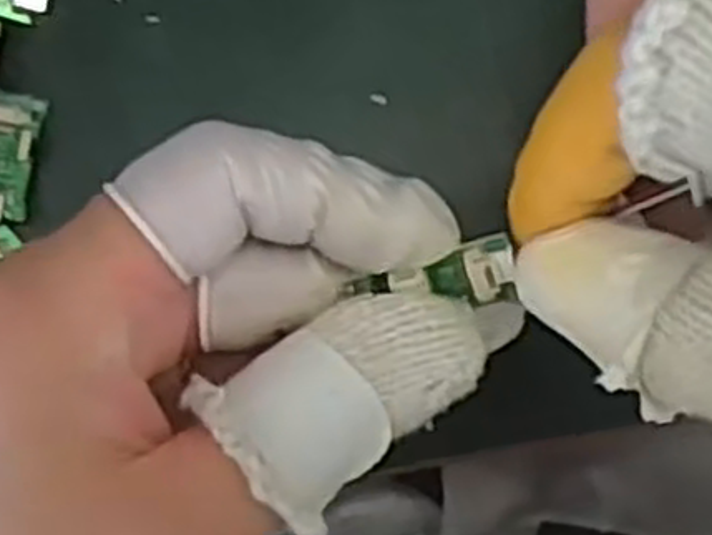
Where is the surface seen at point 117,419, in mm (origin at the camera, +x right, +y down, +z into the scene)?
(-38, 24, 191)

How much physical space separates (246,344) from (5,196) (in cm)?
9.6

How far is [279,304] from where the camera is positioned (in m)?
0.216

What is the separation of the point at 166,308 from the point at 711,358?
0.280 feet

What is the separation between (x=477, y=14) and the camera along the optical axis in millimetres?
287

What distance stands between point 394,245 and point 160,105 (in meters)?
0.101

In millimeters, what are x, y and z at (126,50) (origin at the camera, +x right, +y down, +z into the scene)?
(-54, -51, 289)

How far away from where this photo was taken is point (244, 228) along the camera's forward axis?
0.203 meters

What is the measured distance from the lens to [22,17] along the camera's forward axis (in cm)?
28.7

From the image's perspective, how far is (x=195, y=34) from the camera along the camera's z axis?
0.289 meters

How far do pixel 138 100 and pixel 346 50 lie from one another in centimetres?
5.0

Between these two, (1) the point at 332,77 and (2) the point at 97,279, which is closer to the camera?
(2) the point at 97,279

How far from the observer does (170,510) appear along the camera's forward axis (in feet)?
0.646

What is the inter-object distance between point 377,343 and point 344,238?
0.019 meters

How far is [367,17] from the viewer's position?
0.940ft

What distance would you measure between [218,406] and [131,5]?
0.126 m

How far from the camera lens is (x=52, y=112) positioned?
11.37 inches

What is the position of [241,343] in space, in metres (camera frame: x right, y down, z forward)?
(-0.021, 0.014, 0.217)

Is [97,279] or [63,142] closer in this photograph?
[97,279]

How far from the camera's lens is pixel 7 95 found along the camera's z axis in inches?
11.29
